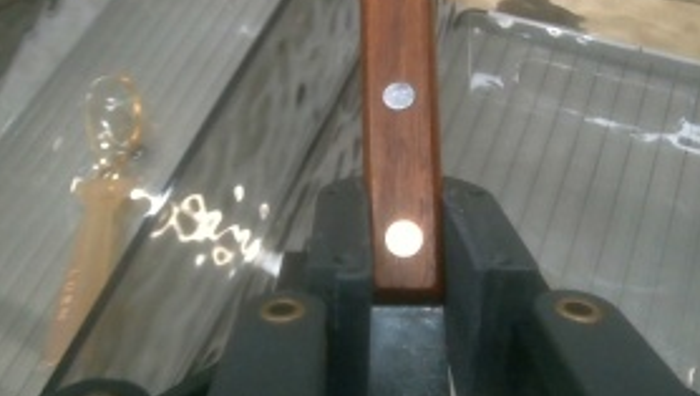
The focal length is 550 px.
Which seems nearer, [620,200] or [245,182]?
[245,182]

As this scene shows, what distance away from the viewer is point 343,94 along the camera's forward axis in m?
0.248

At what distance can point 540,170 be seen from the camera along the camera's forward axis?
0.225 metres

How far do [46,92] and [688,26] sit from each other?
0.981ft

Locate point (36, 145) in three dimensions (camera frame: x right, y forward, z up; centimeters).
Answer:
(-15.0, 26.1, 2.5)

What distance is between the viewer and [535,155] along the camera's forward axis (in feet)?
0.750

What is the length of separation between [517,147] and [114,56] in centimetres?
20.5

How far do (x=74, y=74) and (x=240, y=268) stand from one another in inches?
5.98

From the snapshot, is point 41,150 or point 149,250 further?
point 41,150

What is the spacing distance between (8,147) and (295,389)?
0.265 metres

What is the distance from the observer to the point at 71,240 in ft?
0.775

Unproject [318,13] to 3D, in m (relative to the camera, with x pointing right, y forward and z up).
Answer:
(-0.012, 0.201, 0.068)

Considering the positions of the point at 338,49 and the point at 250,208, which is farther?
the point at 338,49

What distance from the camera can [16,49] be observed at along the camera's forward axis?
0.870 ft

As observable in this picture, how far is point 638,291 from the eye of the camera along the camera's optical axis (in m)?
0.199

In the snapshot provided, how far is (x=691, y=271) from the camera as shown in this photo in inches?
7.84

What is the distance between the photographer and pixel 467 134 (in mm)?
238

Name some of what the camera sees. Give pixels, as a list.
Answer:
- wooden handle (394, 87)
